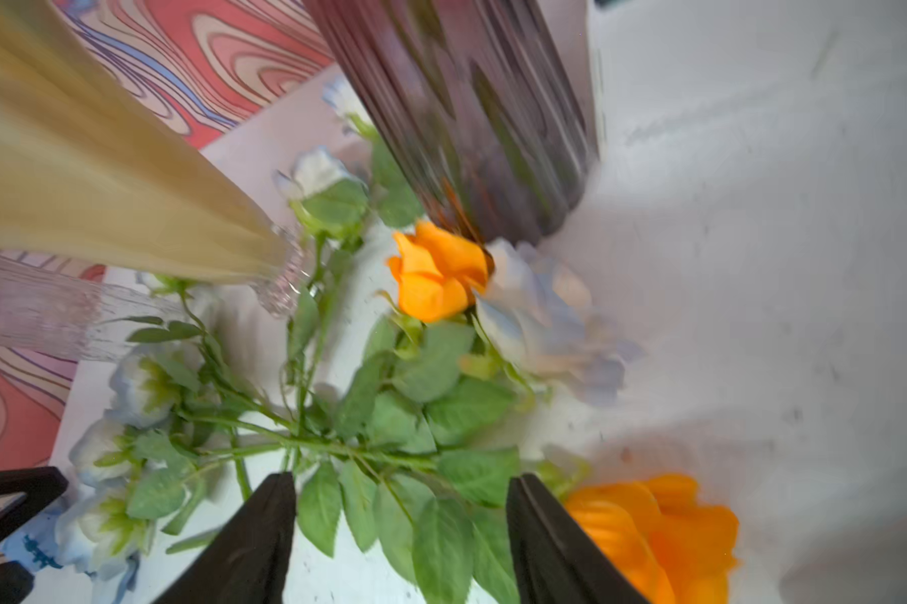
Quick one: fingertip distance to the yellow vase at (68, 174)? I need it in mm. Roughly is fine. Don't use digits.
two hundred eight millimetres
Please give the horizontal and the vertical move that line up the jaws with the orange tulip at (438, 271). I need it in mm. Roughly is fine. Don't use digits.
right: seventeen millimetres, up: fourteen millimetres
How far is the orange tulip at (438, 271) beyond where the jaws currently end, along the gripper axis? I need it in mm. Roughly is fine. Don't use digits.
one hundred twenty-one millimetres
